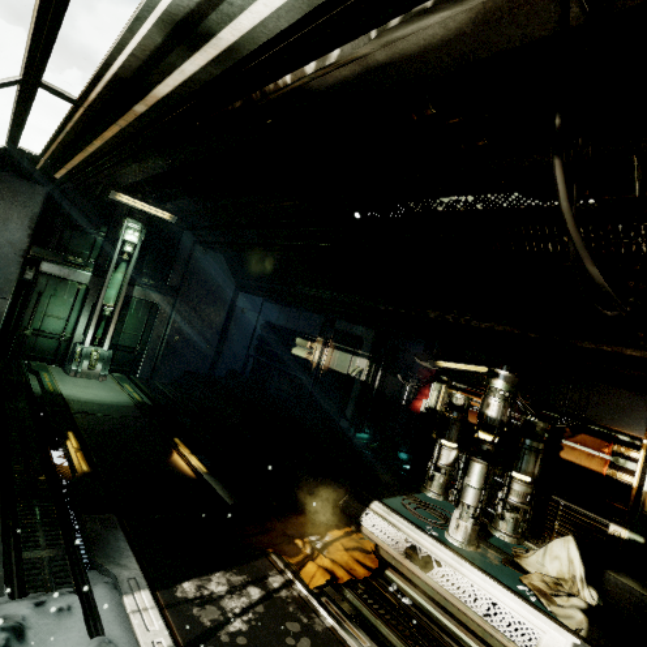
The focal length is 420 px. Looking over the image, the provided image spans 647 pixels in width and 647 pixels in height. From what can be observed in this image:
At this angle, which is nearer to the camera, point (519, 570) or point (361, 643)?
point (361, 643)

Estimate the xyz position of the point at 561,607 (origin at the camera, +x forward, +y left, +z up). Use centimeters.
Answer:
(478, -266, -316)

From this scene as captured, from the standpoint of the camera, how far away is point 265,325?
13.4 m

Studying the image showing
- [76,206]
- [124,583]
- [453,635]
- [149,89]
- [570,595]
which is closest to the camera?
[149,89]

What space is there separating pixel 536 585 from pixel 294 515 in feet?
10.2

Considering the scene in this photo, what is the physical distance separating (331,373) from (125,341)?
5.64 meters

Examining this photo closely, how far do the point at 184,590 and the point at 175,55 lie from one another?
4406 millimetres

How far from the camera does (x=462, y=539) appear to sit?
564 centimetres

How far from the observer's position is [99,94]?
3517 millimetres

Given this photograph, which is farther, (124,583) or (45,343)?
(45,343)

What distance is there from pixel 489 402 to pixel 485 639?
2609mm

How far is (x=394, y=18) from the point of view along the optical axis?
2176 millimetres

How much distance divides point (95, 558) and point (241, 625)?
58.4 inches

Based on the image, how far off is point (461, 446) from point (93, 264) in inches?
375

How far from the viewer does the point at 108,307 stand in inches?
412

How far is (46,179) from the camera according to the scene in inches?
334

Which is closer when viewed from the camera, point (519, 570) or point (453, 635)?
point (453, 635)

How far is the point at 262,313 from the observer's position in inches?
530

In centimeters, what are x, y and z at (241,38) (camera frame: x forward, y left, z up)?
(222, 45, 156)

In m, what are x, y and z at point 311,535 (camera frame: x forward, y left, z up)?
(5.53, 0.16, -2.73)

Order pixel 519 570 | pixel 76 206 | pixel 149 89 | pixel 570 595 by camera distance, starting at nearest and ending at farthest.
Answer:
pixel 149 89 < pixel 570 595 < pixel 519 570 < pixel 76 206

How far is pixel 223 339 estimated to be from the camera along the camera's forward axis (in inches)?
514

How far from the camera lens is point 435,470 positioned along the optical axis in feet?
20.3
